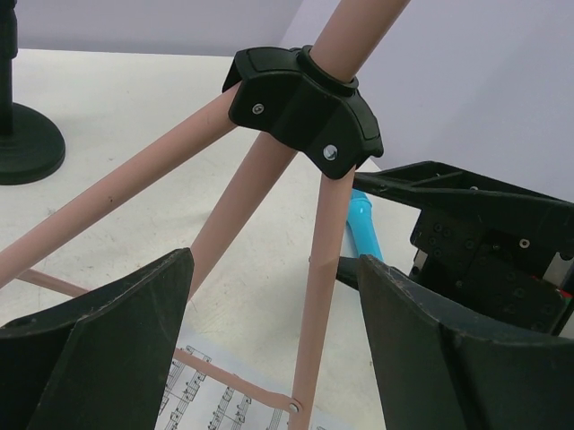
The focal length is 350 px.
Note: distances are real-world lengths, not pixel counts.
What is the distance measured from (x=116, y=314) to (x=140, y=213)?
332 mm

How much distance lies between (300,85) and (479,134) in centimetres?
67.9

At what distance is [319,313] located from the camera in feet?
0.581

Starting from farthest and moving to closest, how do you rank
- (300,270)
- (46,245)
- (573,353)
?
1. (300,270)
2. (46,245)
3. (573,353)

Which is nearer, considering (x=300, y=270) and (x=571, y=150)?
(x=300, y=270)

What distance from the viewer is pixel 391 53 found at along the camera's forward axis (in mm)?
740

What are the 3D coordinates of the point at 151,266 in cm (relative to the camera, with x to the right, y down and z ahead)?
(-4.6, 1.6, 12.2)

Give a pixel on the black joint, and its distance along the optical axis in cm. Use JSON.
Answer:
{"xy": [305, 98], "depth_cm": 14.3}

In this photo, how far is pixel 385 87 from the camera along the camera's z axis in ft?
2.521

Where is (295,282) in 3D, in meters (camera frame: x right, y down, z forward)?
(0.013, 0.081, 0.450)

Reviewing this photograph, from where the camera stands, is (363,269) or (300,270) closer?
(363,269)

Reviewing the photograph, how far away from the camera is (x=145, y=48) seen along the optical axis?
0.608m

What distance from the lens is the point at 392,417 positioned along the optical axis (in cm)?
10.2

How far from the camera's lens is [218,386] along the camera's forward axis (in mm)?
321

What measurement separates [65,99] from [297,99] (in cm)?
42.2

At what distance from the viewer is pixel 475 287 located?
0.685 ft

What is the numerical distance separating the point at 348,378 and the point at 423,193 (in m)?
0.287

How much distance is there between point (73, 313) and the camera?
0.264ft
